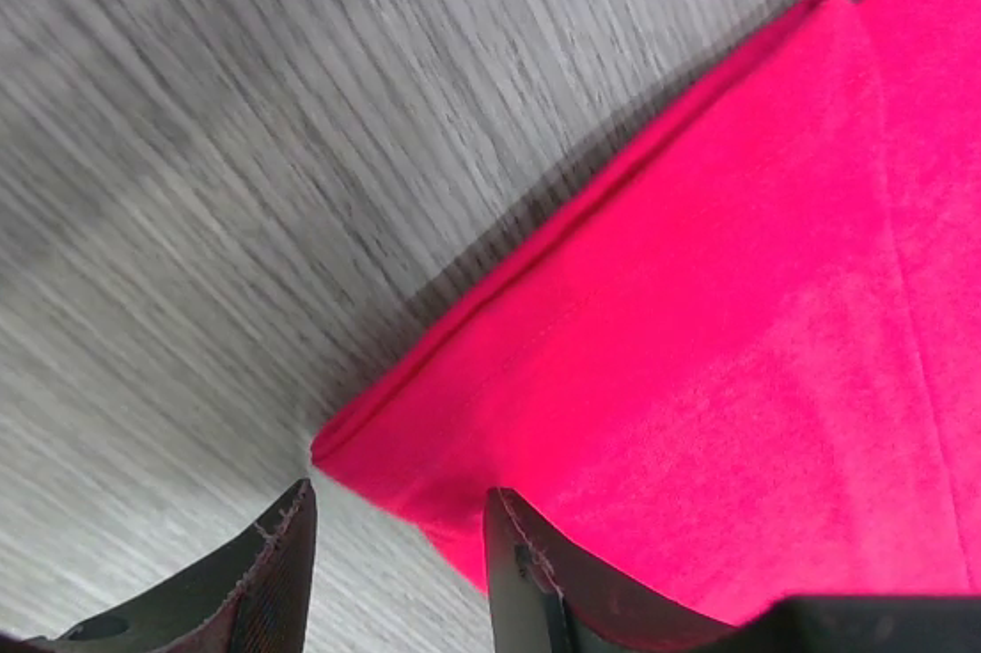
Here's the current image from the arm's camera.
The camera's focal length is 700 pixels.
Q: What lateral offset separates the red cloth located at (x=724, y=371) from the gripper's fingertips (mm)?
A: Right by 78 mm
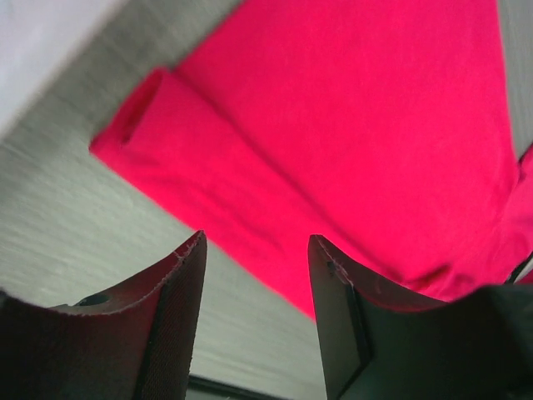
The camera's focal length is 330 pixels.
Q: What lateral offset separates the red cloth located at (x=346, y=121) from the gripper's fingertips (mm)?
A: Right by 71 mm
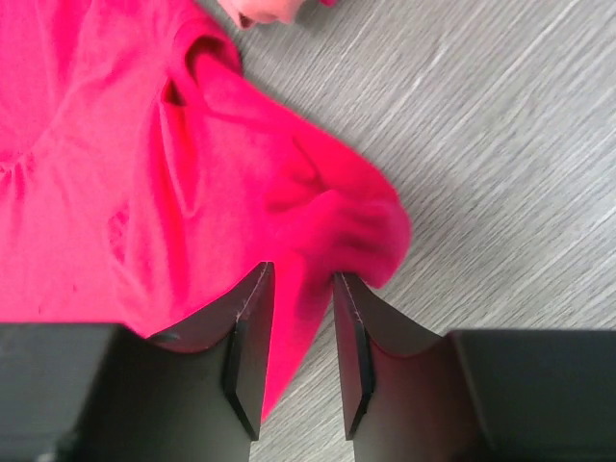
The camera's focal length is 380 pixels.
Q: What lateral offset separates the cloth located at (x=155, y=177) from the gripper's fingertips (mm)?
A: Left by 89 mm
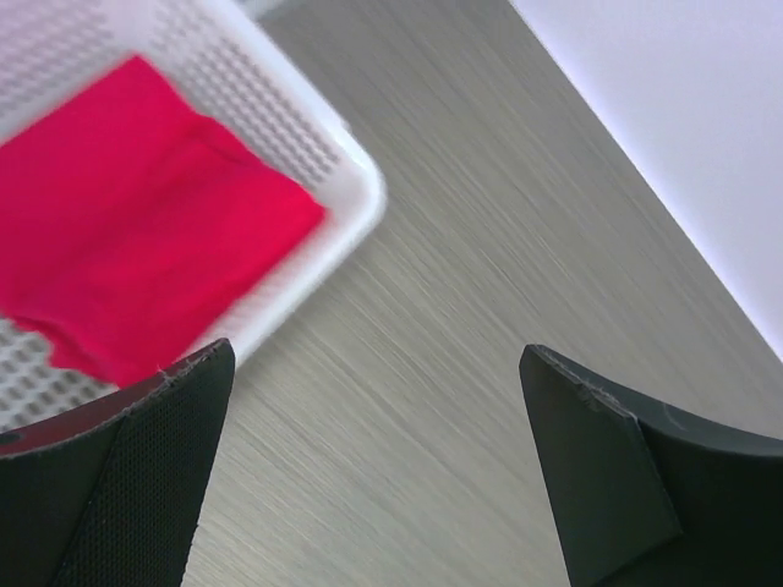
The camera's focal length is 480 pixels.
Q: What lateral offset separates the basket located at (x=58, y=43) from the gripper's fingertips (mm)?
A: Left by 232 mm
